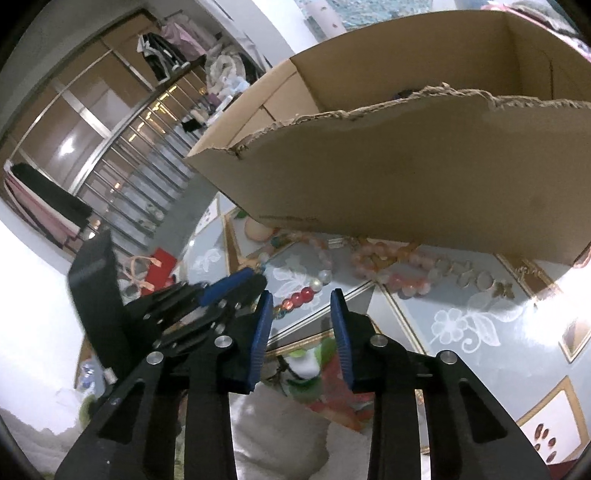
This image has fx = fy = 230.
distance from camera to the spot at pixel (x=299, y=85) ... 23 cm
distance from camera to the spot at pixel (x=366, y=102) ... 22 cm
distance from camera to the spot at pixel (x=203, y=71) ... 198 cm
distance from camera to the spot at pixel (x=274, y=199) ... 16 cm
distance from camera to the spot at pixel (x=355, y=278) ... 14 cm
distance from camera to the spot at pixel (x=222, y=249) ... 25 cm
